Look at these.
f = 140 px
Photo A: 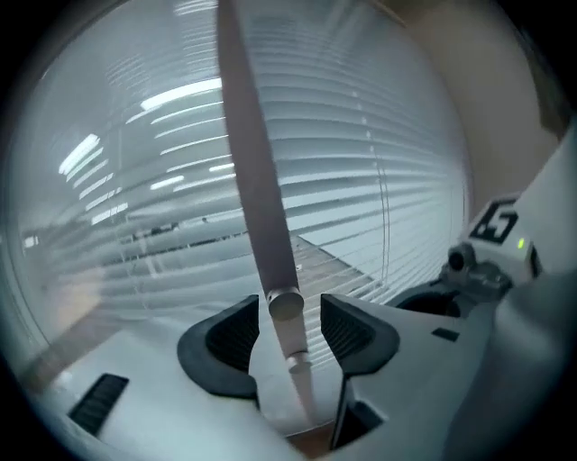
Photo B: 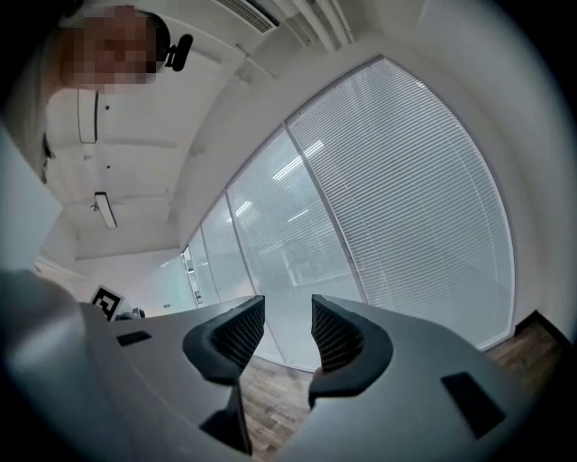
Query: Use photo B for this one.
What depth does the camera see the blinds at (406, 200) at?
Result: 63.9cm
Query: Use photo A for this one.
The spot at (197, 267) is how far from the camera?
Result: 12.3cm
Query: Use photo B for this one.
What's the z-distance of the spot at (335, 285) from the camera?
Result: 92.7cm
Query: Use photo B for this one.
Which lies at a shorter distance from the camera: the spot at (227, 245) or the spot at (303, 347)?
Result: The spot at (303, 347)
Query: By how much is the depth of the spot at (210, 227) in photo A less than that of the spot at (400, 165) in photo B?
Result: 51.5cm
